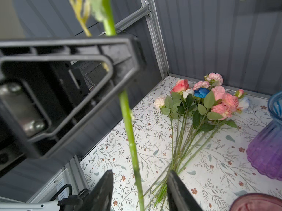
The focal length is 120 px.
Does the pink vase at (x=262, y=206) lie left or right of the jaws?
Right!
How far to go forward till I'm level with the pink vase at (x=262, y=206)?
Around 3.2 centimeters forward.
